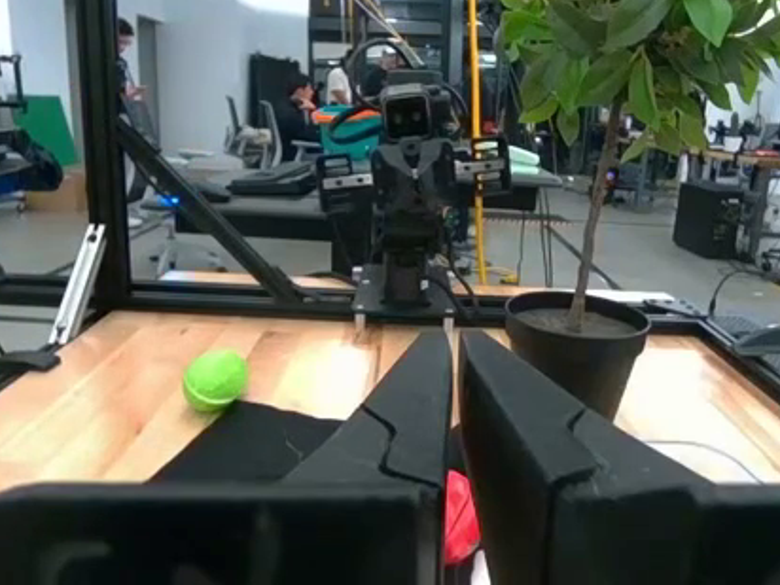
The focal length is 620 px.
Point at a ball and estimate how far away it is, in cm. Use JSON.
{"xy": [214, 375], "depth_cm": 51.4}
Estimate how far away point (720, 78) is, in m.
0.39
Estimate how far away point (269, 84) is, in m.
4.40
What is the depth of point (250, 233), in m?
1.13
